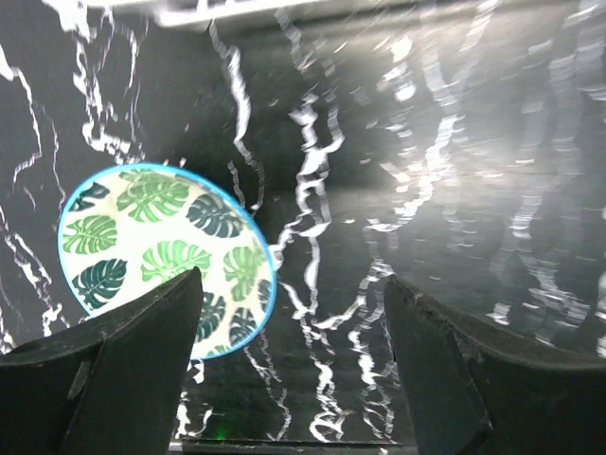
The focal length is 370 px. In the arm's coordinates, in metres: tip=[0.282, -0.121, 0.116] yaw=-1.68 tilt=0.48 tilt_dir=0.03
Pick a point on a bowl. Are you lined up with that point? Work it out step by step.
Bowl: pixel (139, 223)
Going straight down, the gripper lands at: (305, 202)
Gap right in the image ≈ -0.105 m
Gap up in the image ≈ -0.013 m
Image right, in the arm's axes = (cos(yaw), sin(yaw)) = (cos(-1.68), sin(-1.68)) = (-0.109, -0.994)
Image up, in the arm's axes = (-sin(yaw), cos(yaw)) = (0.994, -0.109)
Move = gap right * image right + gap up * image up = -0.105 * (-0.109, -0.994) + (-0.013) * (0.994, -0.109) = (-0.001, 0.106) m
Target = tip + move = (0.282, -0.121) + (-0.001, 0.106) = (0.281, -0.015) m
Length of the move = sqrt((-0.001)^2 + 0.106^2) = 0.106 m
Lined up (within 0.02 m)? 0.106 >= 0.02, so no
